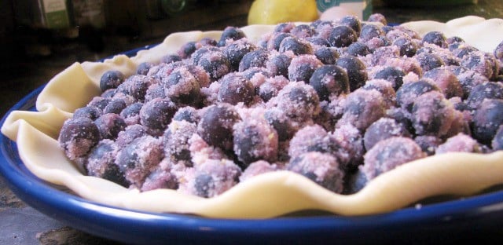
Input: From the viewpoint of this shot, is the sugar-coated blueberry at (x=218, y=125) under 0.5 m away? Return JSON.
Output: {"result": true}
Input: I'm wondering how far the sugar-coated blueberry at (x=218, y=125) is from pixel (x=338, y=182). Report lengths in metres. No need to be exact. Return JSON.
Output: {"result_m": 0.04}
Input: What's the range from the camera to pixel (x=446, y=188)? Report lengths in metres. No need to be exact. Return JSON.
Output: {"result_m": 0.19}
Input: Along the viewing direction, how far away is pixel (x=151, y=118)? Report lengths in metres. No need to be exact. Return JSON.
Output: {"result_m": 0.25}
